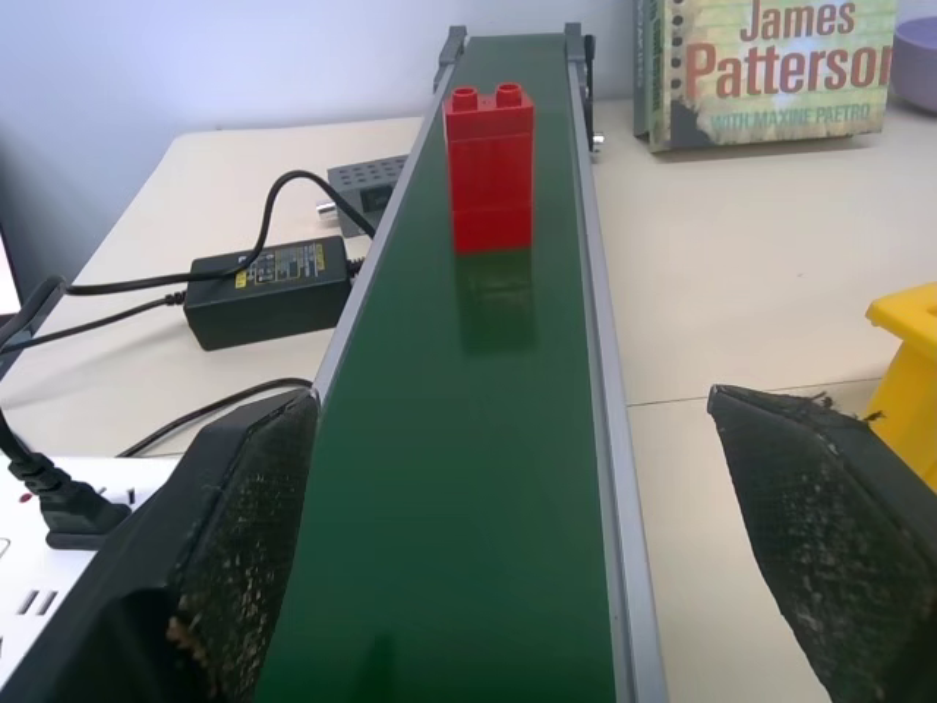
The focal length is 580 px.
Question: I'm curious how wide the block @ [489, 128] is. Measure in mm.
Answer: ~31 mm

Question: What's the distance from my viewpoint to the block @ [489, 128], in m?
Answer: ~0.204 m

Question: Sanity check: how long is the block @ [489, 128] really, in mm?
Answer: ~58 mm

